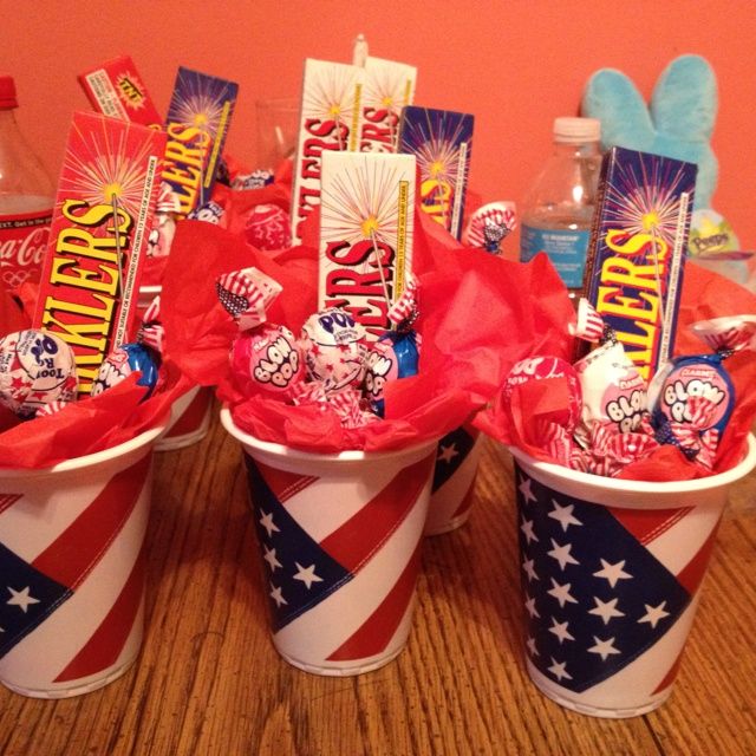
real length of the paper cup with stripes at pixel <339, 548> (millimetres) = 92
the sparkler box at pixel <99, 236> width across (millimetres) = 42
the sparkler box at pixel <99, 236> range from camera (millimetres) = 591
